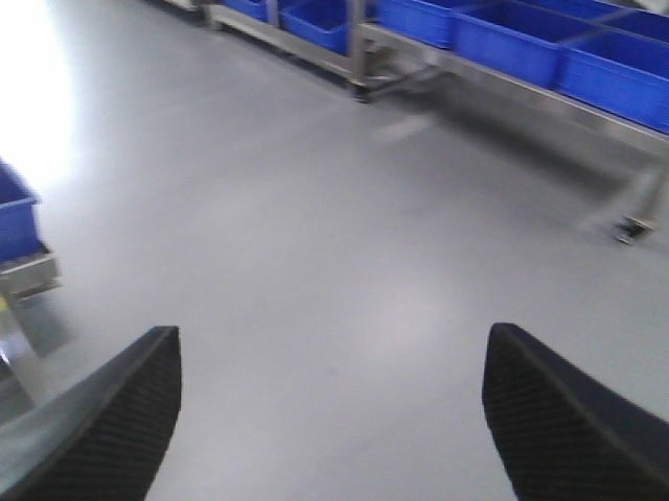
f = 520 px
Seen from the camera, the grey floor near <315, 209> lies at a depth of 1720 mm.
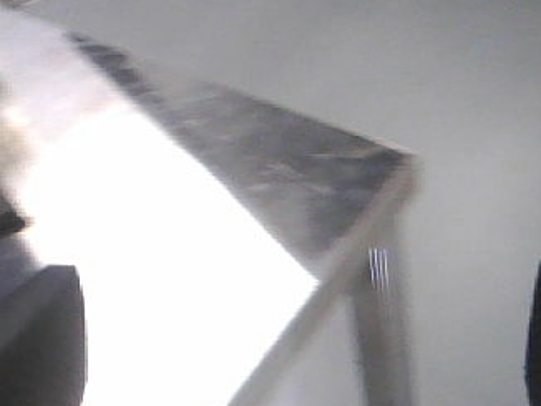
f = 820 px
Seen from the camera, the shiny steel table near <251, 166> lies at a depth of 603 mm.
